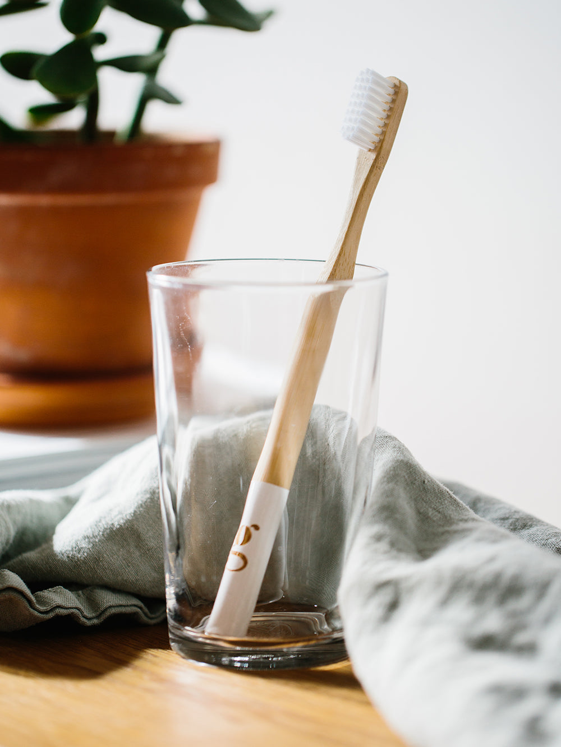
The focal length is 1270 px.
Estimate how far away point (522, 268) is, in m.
0.665
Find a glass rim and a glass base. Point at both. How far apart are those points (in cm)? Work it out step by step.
Glass rim: pixel (256, 284), depth ≈ 39.8 cm
Glass base: pixel (264, 644), depth ≈ 41.3 cm
Difference in the image plane ≈ 11.6 cm
Depth difference = 41.3 − 39.8 = 1.5 cm
Distance = √(difference in the image plane² + depth difference²) = √(11.6² + 1.5²) = 11.7 cm
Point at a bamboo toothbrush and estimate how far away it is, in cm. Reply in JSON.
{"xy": [308, 361], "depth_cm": 40.5}
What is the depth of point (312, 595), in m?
0.424
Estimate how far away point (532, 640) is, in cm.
37.4
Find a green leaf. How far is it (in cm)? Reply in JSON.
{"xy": [136, 62], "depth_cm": 63.6}
